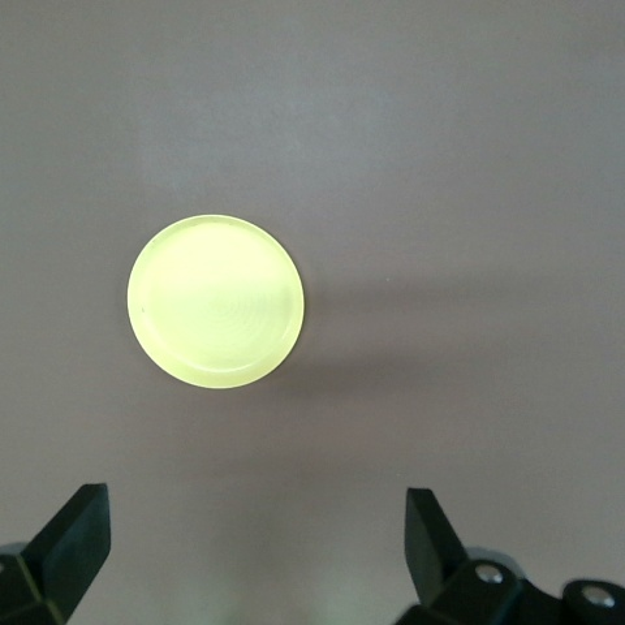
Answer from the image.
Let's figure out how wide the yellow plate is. Around 18.7 centimetres across.
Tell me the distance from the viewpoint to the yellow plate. 54.3 centimetres, roughly.
